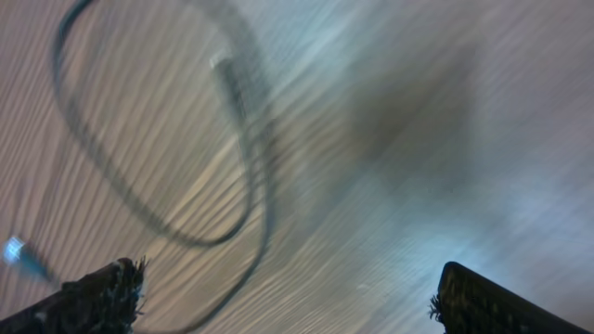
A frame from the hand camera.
Tell me the distance from the camera to the spot at [569, 66]. Roughly is fine.
Looks like 16 cm.
Tell me the distance from the camera to the spot at [316, 303]. Roughly is fine.
Looks like 23 cm.
Tell me the distance from the camera to the spot at [455, 144]. Roughly is fine.
Looks like 18 cm.
Tell me the distance from the camera to the spot at [338, 102]. Roughly is fine.
Looks like 19 cm.
